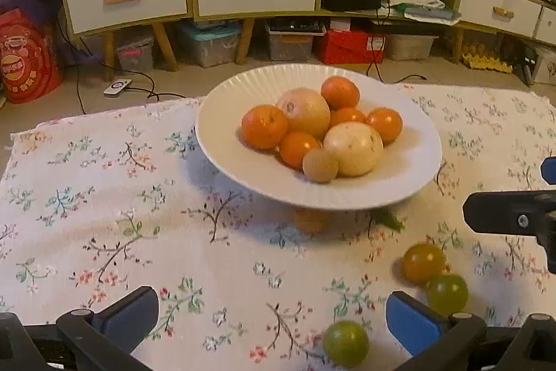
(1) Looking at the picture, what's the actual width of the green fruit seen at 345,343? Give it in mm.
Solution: 26
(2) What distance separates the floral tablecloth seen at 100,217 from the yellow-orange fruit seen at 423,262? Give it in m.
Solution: 0.24
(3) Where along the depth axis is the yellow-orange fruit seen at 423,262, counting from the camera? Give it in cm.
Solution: 23
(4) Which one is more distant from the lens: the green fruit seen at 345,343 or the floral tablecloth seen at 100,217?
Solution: floral tablecloth
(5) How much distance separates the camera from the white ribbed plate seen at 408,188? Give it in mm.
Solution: 243
